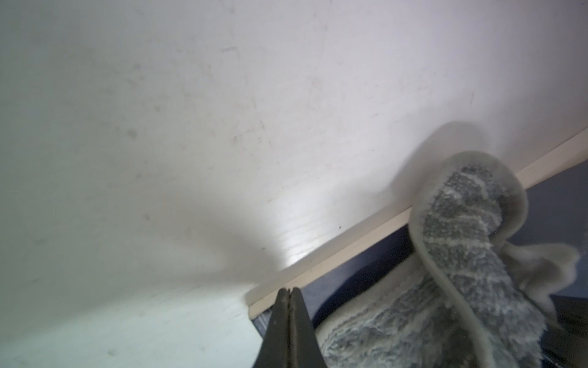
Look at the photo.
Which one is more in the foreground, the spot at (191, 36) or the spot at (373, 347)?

The spot at (191, 36)

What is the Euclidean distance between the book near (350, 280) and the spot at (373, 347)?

41 millimetres

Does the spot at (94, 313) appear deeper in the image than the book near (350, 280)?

No

